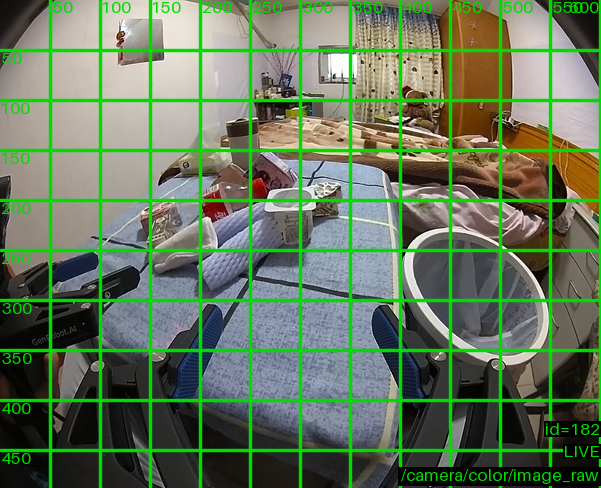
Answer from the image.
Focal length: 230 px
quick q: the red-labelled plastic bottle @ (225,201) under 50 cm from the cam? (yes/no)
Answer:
yes
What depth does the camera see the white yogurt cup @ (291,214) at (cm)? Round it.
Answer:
~28 cm
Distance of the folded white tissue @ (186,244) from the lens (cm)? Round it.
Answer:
~27 cm
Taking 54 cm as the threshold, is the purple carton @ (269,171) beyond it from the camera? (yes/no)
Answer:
no
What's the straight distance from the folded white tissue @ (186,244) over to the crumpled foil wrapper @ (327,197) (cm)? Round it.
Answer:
~21 cm
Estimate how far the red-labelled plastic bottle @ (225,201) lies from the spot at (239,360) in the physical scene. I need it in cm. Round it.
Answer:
~21 cm
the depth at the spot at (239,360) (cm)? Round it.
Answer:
~18 cm
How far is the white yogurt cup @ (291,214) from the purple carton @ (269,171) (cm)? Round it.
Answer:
~10 cm
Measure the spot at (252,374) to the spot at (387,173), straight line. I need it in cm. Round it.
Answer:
~66 cm
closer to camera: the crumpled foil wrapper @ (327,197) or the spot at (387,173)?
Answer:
the crumpled foil wrapper @ (327,197)
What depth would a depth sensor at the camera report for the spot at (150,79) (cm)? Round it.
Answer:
~103 cm
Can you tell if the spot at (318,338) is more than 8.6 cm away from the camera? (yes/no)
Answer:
yes
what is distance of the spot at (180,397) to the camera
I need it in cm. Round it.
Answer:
~6 cm
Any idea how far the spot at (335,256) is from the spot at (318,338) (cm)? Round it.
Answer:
~12 cm
